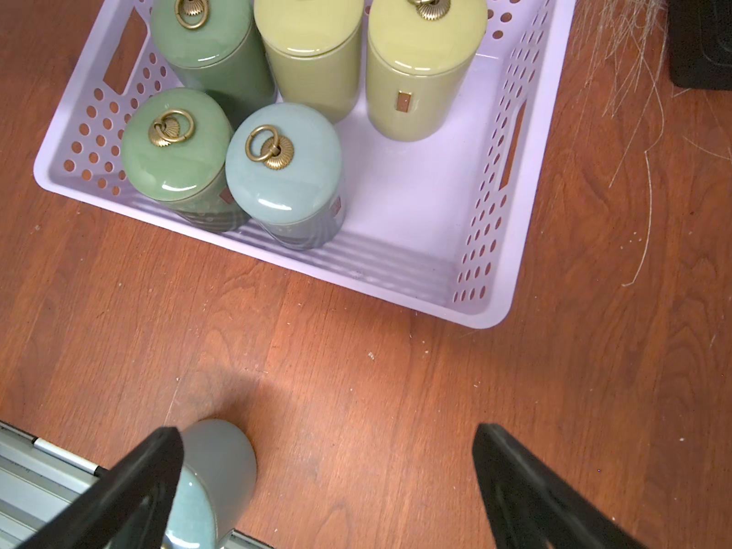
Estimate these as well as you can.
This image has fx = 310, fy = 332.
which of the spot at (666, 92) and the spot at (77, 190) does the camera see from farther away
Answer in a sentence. Measured from the camera, the farther of the spot at (666, 92) and the spot at (77, 190) is the spot at (666, 92).
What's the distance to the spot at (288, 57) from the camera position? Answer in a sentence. The spot at (288, 57) appears at a camera distance of 21 cm.
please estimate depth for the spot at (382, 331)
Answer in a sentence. The spot at (382, 331) is at a depth of 27 cm.
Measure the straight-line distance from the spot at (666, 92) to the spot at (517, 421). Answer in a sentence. The estimated distance from the spot at (517, 421) to the spot at (666, 92) is 30 cm.
